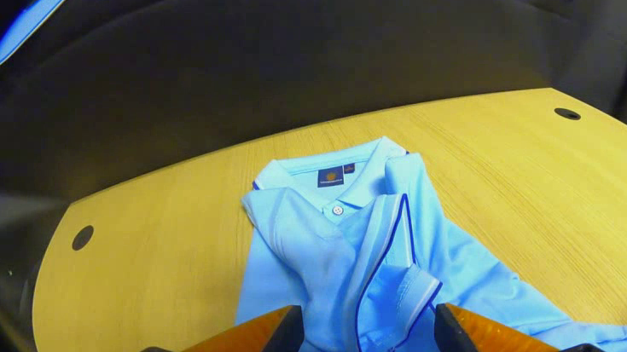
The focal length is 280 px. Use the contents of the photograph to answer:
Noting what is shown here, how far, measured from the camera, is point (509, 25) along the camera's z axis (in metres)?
0.294

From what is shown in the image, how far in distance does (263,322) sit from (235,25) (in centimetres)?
31.5

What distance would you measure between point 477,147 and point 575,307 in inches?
9.14

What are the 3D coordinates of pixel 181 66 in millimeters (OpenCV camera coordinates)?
(-166, -148, 280)

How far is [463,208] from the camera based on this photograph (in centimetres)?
20.8

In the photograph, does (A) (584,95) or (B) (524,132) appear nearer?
(B) (524,132)

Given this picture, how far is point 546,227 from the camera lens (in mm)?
161

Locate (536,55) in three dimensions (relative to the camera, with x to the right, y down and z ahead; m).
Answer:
(0.402, -0.274, 0.340)

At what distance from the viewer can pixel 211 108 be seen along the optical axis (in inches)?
13.43

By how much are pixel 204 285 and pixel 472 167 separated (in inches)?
11.25

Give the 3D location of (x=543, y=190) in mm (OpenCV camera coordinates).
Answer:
(220, 14, 194)

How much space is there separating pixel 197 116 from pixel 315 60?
0.176 metres

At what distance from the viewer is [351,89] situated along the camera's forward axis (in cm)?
36.3

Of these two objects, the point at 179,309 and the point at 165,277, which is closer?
the point at 179,309

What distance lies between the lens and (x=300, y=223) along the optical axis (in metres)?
0.220

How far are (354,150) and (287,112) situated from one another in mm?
122

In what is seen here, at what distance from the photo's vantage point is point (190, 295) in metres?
0.187

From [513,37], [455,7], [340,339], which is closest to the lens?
[340,339]

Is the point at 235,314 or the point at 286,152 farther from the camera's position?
the point at 286,152

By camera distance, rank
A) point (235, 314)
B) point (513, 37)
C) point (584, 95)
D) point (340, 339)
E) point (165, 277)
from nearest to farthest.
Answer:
point (340, 339) < point (235, 314) < point (165, 277) < point (513, 37) < point (584, 95)

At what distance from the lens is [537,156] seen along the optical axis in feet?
0.784

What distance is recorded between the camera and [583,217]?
15.1cm

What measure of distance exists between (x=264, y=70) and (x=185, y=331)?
12.57 inches
